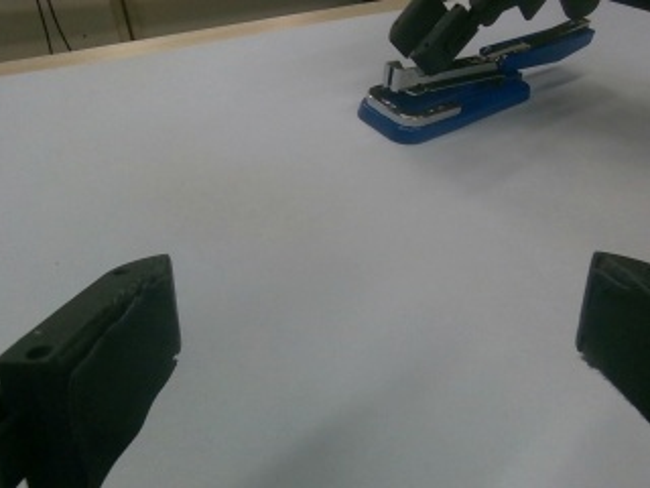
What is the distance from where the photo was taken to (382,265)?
8.04 inches

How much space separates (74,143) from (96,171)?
0.123 ft

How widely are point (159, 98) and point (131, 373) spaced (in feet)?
0.937

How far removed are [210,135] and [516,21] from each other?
0.377 metres

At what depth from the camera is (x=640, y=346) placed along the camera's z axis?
0.075 m

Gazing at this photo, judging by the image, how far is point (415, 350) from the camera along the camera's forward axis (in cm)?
17.2

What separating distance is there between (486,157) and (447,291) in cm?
11.9

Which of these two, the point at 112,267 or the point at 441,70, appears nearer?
the point at 112,267

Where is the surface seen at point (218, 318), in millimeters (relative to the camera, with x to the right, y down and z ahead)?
(-43, 30, 181)

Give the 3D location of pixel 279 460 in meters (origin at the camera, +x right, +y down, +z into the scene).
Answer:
(-0.015, 0.069, 0.141)

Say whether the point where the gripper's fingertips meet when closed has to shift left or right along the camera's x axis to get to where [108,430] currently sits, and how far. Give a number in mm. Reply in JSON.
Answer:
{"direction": "left", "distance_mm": 46}

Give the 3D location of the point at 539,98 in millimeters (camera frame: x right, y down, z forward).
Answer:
(165, -112, 335)

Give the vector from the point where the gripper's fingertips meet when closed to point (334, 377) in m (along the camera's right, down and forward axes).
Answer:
(-0.008, 0.042, 0.050)

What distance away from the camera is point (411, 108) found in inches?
11.08

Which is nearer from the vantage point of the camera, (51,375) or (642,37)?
(51,375)

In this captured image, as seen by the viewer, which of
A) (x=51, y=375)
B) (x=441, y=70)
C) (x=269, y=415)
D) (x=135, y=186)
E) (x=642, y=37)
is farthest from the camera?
(x=642, y=37)

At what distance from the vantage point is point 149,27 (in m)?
1.341

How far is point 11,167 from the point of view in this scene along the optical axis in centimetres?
25.1

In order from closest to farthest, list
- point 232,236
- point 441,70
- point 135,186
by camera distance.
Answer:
point 232,236
point 135,186
point 441,70

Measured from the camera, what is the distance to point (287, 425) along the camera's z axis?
149mm

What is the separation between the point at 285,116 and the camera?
11.95 inches

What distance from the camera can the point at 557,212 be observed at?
236 millimetres

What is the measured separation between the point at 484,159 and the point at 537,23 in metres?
0.301

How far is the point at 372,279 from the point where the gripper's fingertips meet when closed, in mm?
86

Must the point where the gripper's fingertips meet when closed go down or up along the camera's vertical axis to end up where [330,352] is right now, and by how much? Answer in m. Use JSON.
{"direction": "down", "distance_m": 0.034}

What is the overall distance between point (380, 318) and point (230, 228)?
0.289ft
